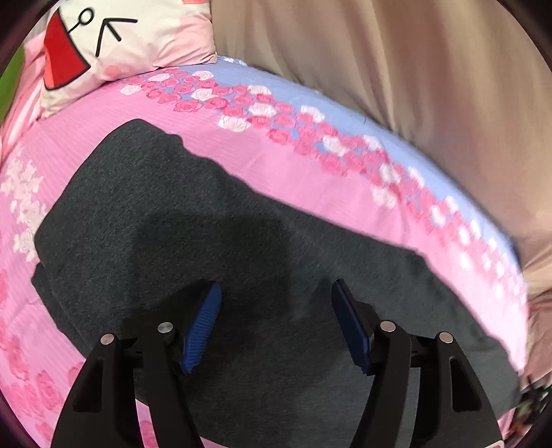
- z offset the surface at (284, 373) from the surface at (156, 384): 6.2 cm
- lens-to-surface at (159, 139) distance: 13.6 cm
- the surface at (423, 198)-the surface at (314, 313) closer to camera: the surface at (314, 313)
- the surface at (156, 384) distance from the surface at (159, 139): 15.9 cm
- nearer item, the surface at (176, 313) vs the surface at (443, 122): the surface at (176, 313)
